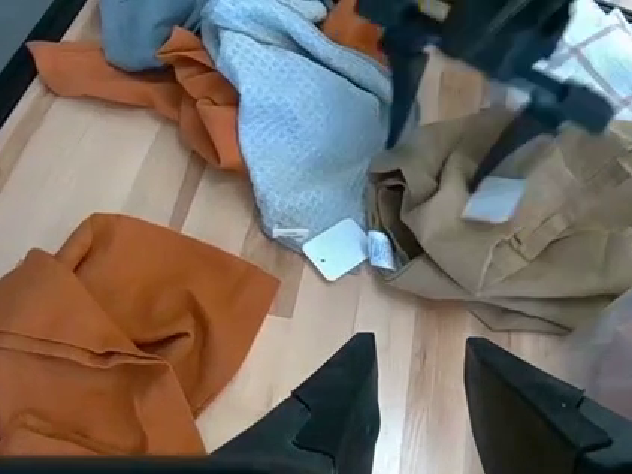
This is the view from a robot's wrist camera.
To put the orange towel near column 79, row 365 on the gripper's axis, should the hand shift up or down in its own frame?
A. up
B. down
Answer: B
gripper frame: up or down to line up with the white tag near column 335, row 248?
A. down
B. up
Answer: A
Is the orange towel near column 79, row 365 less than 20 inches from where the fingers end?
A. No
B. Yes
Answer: B
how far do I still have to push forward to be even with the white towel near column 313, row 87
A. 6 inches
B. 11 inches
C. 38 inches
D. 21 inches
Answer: B
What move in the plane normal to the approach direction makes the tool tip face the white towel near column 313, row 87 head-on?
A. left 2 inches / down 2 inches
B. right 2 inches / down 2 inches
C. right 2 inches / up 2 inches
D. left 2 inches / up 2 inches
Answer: D
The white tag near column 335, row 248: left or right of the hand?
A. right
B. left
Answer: B
